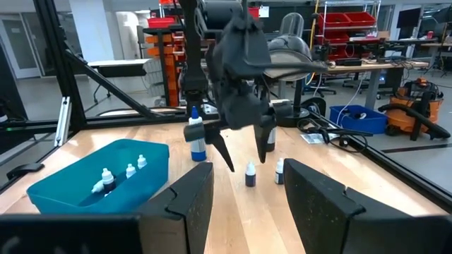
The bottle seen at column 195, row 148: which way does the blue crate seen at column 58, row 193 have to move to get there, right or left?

right

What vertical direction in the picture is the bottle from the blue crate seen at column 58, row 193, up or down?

up

